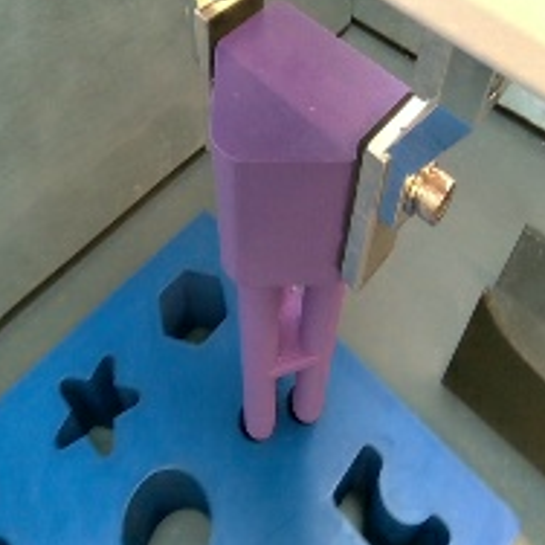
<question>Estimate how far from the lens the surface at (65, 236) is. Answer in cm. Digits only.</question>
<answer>33.9</answer>
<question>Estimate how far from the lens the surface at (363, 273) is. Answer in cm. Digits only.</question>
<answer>13.1</answer>
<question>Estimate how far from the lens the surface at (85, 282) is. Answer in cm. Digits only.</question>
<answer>33.5</answer>
